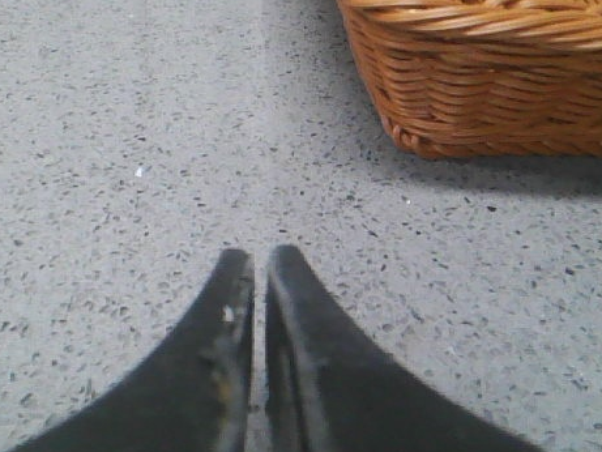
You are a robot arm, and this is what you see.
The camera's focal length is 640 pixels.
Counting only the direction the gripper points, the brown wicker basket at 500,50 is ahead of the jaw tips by 7.2cm.
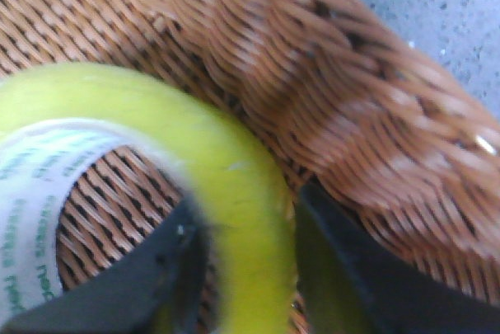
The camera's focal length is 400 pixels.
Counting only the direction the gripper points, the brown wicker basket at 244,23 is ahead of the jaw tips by 3.1cm.
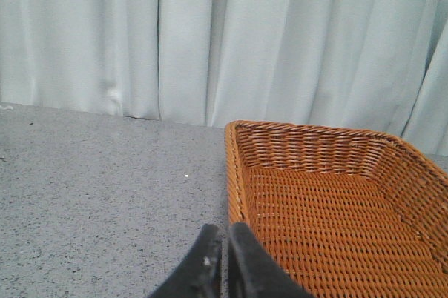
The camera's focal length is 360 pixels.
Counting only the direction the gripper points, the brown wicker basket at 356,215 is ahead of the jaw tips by 26.7cm.
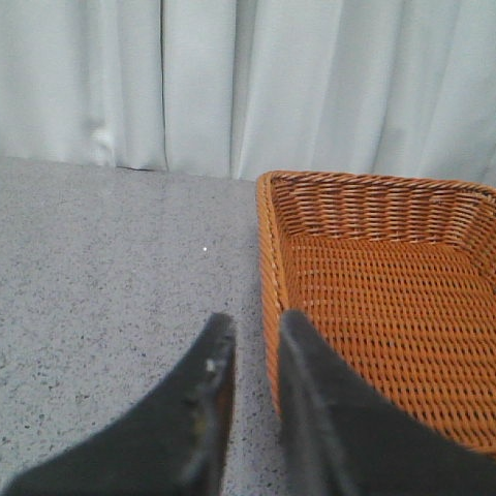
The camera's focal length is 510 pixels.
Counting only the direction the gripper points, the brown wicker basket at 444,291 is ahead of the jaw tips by 28.1cm.
